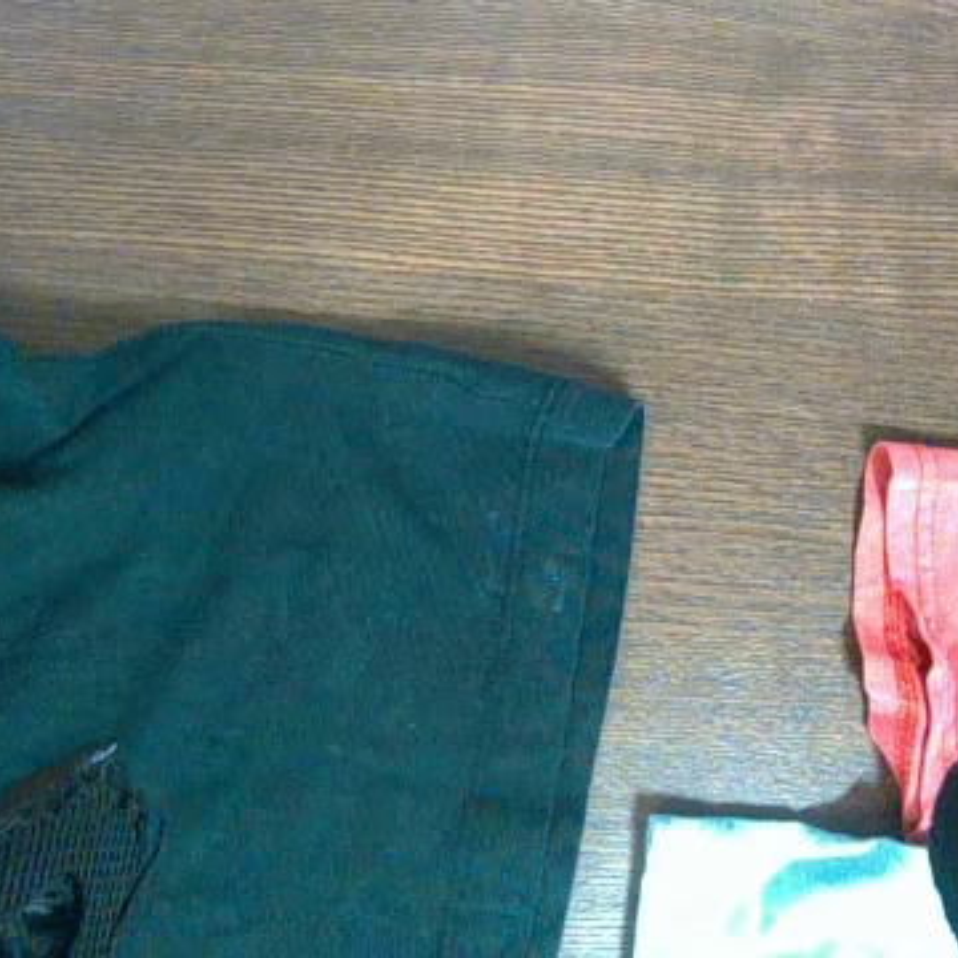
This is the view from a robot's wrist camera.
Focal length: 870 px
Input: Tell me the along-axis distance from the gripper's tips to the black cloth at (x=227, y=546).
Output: roughly 145 millimeters
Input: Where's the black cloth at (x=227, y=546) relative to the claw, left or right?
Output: left
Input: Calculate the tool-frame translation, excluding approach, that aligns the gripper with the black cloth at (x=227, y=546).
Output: left by 89 millimeters, then down by 50 millimeters
